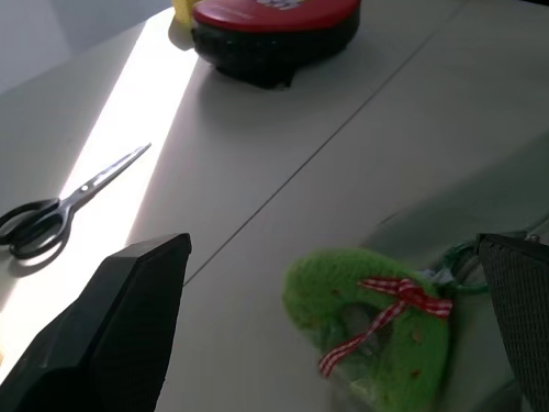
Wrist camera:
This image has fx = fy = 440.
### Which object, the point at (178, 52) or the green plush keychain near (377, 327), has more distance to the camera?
The point at (178, 52), it's more distant.

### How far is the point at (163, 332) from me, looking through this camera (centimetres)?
Depth: 8.1 centimetres.

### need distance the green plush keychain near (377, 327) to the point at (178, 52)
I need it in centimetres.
Looks like 50.8 centimetres.

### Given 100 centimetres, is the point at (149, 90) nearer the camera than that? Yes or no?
yes

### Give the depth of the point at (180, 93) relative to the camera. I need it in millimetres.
Roughly 520 millimetres.

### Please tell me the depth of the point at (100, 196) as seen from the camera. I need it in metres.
The point at (100, 196) sits about 0.413 metres away.

